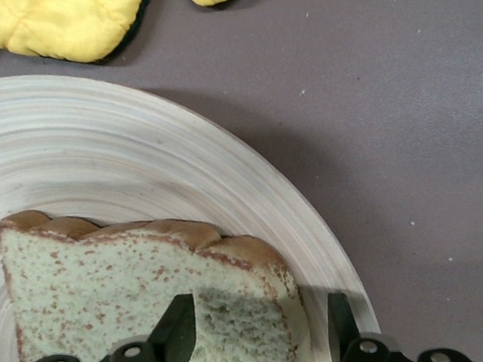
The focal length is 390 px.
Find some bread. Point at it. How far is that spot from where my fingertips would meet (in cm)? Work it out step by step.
Where the fingertips would meet: pixel (260, 311), depth ≈ 16.4 cm
Bread: pixel (91, 286), depth ≈ 16.6 cm
Forward = object depth − fingertip depth = 16.6 − 16.4 = 0.2 cm
Right of the fingertips ≈ -7.4 cm
Down from the fingertips ≈ -1.0 cm
Distance = √(forward² + right² + down²) = √(0.2² + (-7.4)² + (-1.0)²) = 7.5 cm
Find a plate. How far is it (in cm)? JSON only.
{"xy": [102, 152], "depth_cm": 17.2}
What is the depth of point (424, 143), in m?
0.19
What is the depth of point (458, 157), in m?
0.19
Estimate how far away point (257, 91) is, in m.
0.19
